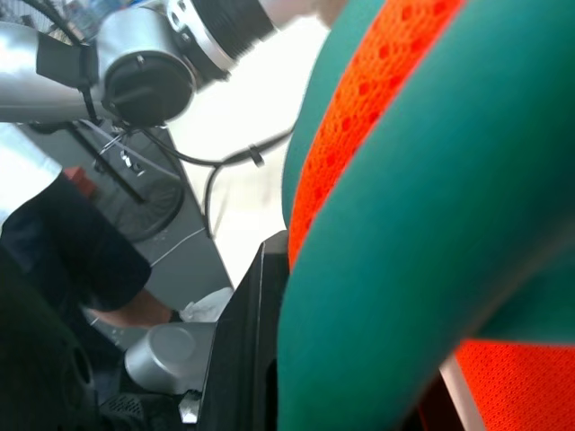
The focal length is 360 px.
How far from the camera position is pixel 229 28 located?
9.47 inches

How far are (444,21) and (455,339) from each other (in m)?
0.052

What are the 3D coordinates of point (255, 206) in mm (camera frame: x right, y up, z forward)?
(-26, 8, 342)

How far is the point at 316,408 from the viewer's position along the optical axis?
0.186 ft

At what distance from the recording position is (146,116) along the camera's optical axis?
27.0 cm

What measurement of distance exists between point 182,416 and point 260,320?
0.367 metres

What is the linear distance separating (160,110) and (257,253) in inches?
8.77

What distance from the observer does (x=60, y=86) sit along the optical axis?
10.06 inches

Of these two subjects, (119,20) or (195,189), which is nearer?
(119,20)

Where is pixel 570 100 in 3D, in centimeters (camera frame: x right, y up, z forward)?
(3.7, 1.5, 4.5)

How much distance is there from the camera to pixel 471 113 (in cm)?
4.9

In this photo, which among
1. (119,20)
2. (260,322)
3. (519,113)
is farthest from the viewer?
(119,20)

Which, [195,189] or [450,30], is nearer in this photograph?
[450,30]

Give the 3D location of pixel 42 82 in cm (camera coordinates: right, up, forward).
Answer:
(-17.3, 9.6, 25.2)

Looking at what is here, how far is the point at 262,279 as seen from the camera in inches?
2.95

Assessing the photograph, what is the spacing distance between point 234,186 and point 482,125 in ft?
1.082

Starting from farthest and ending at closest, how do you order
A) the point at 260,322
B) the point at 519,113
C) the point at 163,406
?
1. the point at 163,406
2. the point at 260,322
3. the point at 519,113

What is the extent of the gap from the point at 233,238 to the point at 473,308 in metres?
0.282

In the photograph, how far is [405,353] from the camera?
5.4cm

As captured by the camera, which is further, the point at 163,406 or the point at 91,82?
the point at 163,406

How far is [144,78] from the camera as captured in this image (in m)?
0.244

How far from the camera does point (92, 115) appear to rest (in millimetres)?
272

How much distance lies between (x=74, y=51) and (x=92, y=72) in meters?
0.021
